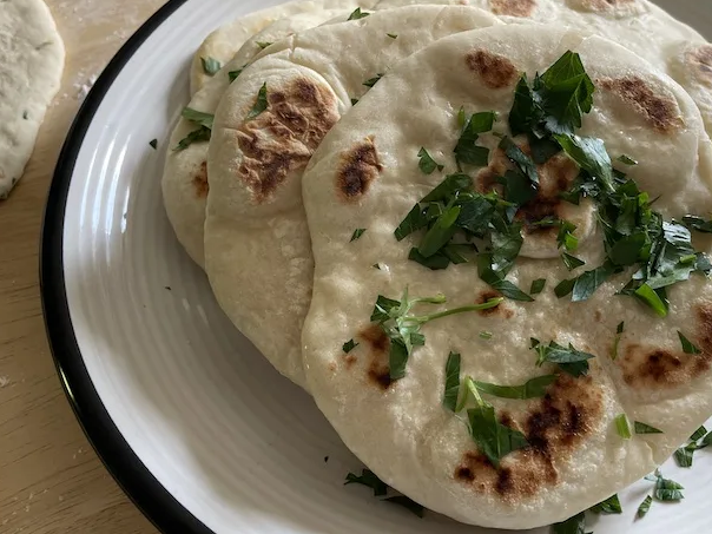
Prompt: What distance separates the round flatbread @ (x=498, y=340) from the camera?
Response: Approximately 32 centimetres.

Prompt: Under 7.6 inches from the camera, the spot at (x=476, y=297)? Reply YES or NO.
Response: NO

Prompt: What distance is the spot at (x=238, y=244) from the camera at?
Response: I'd estimate 34 centimetres.

